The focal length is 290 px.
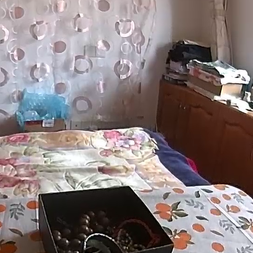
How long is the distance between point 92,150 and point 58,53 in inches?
39.78

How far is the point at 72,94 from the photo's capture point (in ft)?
7.235

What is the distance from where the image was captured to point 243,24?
2.053 meters

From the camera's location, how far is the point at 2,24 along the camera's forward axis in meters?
1.845

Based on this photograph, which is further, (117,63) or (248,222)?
(117,63)

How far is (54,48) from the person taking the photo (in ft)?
6.778

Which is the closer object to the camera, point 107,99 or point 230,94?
point 230,94

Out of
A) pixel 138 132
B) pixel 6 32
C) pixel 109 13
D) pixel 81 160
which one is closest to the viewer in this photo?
pixel 81 160

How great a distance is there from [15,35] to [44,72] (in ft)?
1.173

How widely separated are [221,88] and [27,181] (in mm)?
1364

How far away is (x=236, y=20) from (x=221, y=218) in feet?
6.786

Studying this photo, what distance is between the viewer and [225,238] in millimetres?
407

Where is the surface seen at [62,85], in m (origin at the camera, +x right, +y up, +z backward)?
(-0.478, 0.318, -2.169)

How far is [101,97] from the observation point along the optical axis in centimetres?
227.5

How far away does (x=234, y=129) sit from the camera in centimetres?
171.4

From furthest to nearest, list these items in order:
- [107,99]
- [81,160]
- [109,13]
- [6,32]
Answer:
[107,99] > [109,13] > [6,32] > [81,160]

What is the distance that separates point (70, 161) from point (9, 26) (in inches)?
47.96

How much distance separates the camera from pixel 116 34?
2179mm

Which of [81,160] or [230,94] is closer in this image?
[81,160]

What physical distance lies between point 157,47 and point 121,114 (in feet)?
2.134

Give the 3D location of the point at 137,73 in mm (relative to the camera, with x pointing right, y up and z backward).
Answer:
(105, 430, -2339)

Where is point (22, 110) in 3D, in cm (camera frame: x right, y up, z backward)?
(-75.8, 13.5, -204.9)

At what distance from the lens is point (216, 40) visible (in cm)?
215.9
